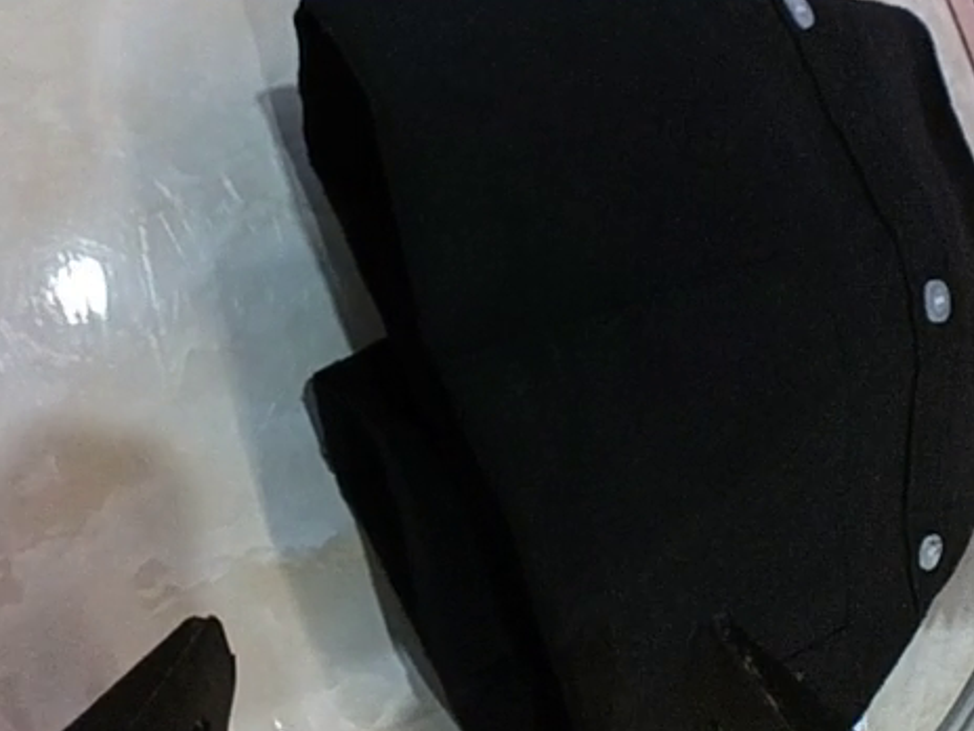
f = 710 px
**Would the black cloth at (651, 215) be cut away before the middle if you cropped the photo bit by bit from its right side? Return JSON.**
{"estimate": "yes"}

**Trimming the image upward from its lower edge, which of the silver button at (794, 1) or the white button at (930, 551) is the first to be trimmed off? Return JSON.**
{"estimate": "the white button"}

**If the silver button at (794, 1) must end up exactly halfway across the photo, which way does it travel, left or right? Return JSON.**
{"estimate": "left"}

